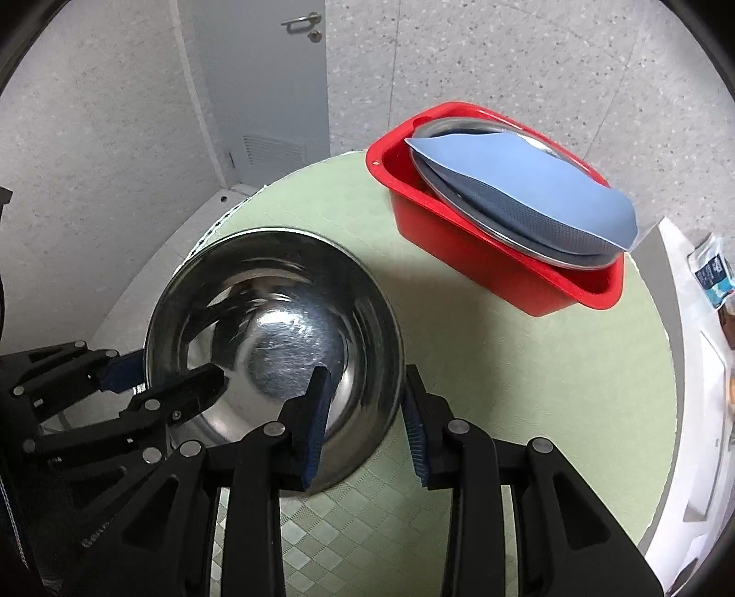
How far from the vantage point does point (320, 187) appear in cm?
28.7

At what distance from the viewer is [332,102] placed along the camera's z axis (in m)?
0.793

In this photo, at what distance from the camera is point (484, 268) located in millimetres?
205

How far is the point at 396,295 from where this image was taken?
22.5 cm

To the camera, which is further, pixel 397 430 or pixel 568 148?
pixel 568 148

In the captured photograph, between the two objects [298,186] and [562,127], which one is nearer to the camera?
[298,186]

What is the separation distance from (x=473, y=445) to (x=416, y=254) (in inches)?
7.75

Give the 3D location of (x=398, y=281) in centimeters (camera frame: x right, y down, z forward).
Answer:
(3.0, -1.7, 23.1)

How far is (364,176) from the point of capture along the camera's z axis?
29.6 centimetres

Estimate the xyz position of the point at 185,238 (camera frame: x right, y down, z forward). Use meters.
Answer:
(-1.096, -0.398, 1.488)

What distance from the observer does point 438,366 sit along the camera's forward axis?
198 mm

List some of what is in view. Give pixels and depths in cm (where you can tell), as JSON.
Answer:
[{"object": "white counter", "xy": [698, 377]}, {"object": "steel plate", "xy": [506, 239], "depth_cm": 15.2}, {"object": "large shiny steel bowl", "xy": [276, 331]}, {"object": "grey door", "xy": [267, 92]}, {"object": "blue-grey sheet", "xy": [528, 184], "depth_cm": 16.7}, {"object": "green checked tablecloth", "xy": [528, 377], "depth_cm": 19.2}]

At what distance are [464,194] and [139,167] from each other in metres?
1.661

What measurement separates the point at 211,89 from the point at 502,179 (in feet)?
5.449

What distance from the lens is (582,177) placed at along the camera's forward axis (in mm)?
172

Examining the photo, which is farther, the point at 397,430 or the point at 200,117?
the point at 200,117

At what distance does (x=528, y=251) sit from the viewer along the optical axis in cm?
14.9

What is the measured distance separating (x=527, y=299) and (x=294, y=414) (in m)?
0.193
